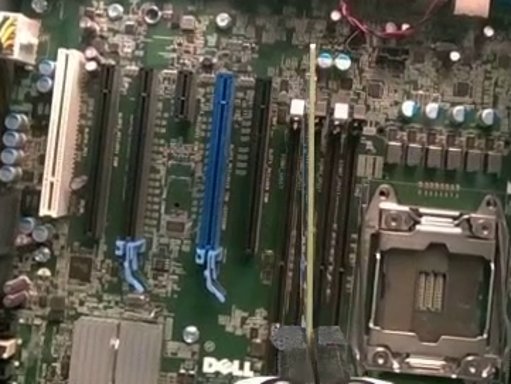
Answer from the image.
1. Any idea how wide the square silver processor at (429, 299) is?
7.8 cm
